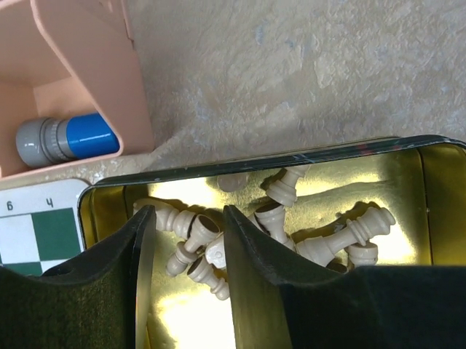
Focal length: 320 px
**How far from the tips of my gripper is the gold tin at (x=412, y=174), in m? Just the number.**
0.116

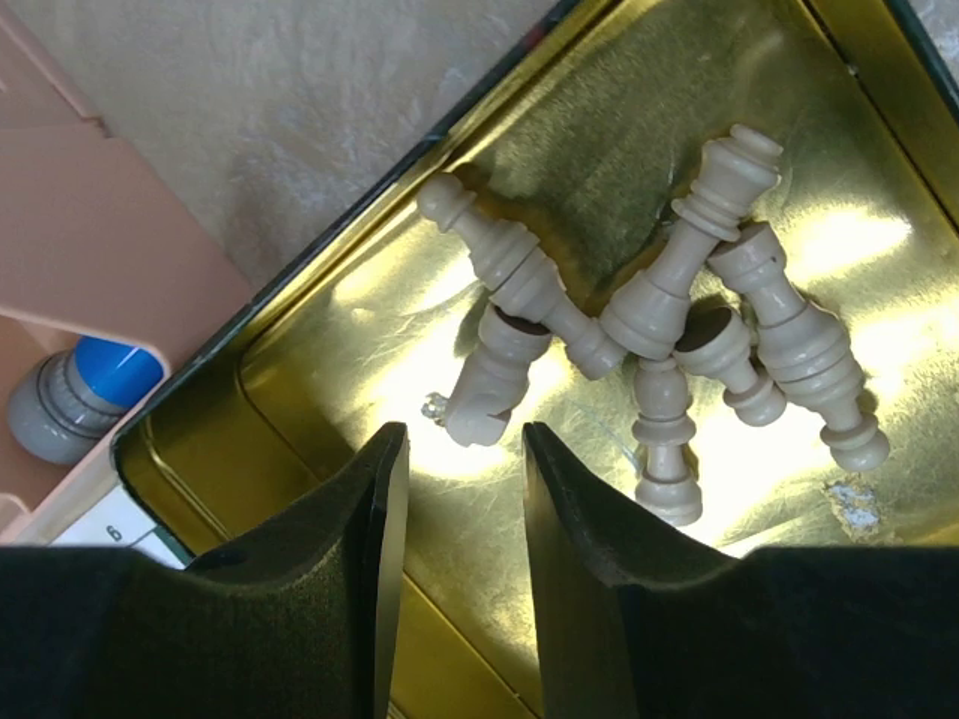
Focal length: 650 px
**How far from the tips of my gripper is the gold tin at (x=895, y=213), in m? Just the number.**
0.101

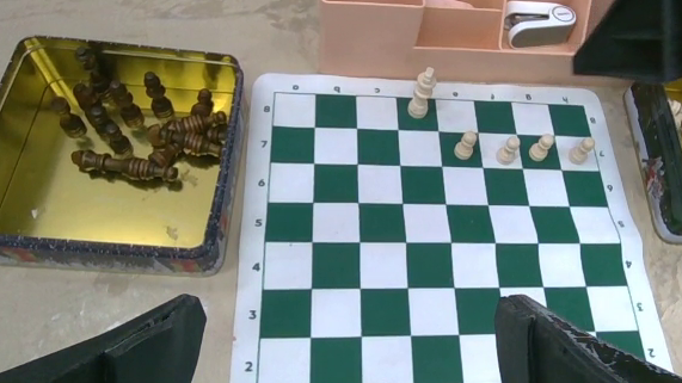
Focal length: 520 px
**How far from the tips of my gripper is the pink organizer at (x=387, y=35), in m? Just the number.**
0.341

